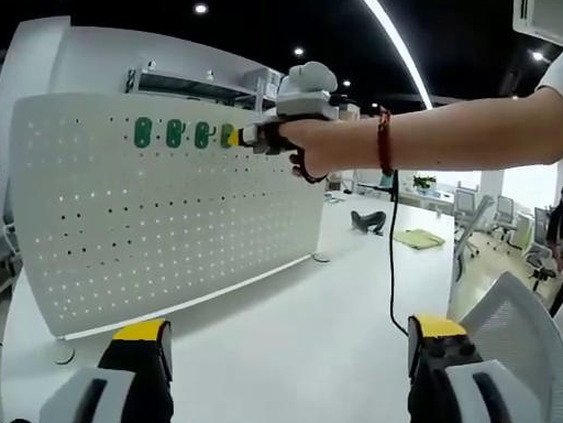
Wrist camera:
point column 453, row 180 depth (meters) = 4.40
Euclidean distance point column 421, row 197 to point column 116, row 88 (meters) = 4.23
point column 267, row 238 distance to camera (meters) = 0.53
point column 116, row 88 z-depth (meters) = 1.80
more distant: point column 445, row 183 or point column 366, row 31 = point column 445, row 183
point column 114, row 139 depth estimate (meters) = 0.25
